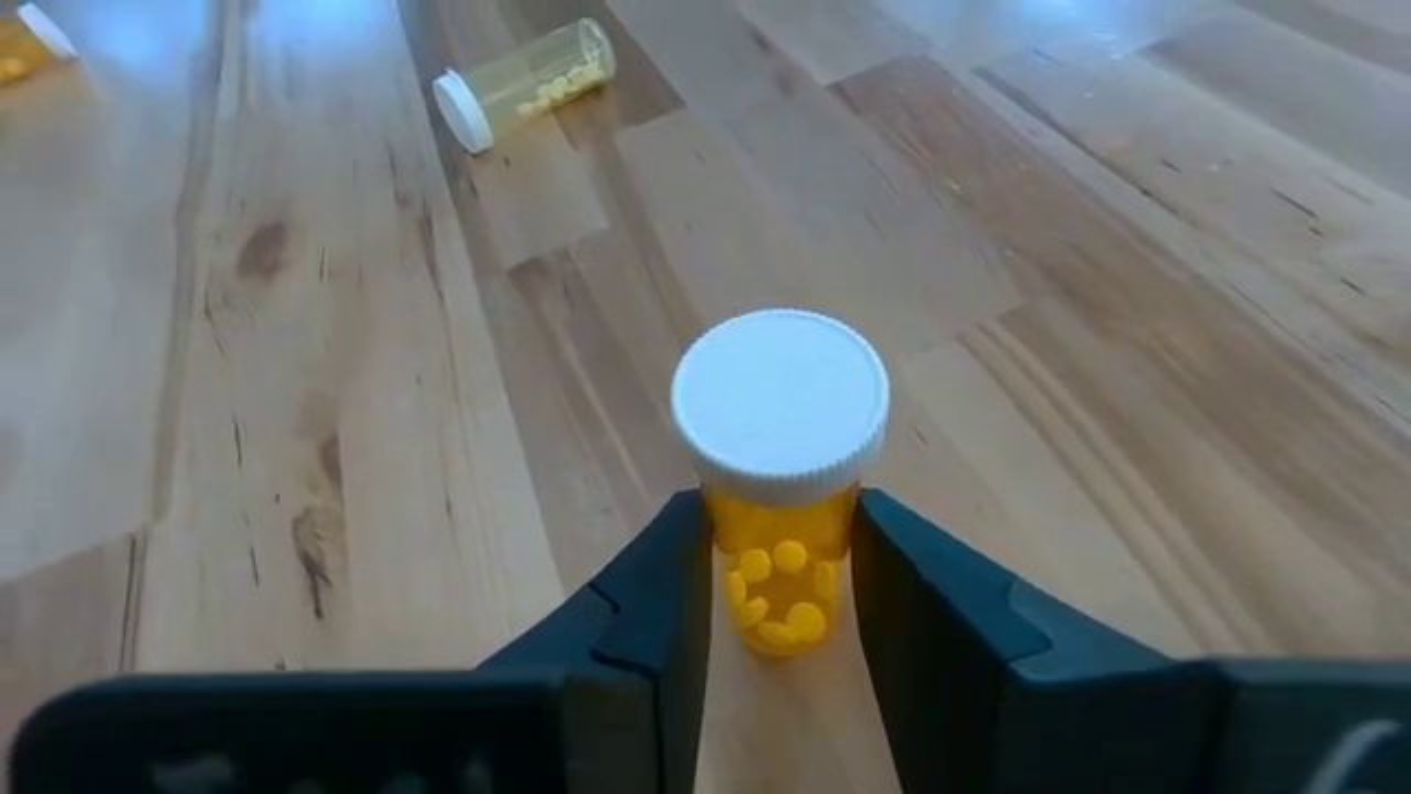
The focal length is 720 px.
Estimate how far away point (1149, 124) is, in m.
0.21
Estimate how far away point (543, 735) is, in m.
0.04
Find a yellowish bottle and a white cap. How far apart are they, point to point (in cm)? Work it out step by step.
Yellowish bottle: pixel (541, 76), depth ≈ 25.7 cm
White cap: pixel (781, 389), depth ≈ 8.8 cm
Offset in the image plane ≈ 13.6 cm
Depth offset = 25.7 - 8.8 = 16.9 cm
Total distance = √(offset in the image plane² + depth offset²) = √(13.6² + 16.9²) = 21.7 cm
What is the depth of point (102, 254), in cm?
25.1
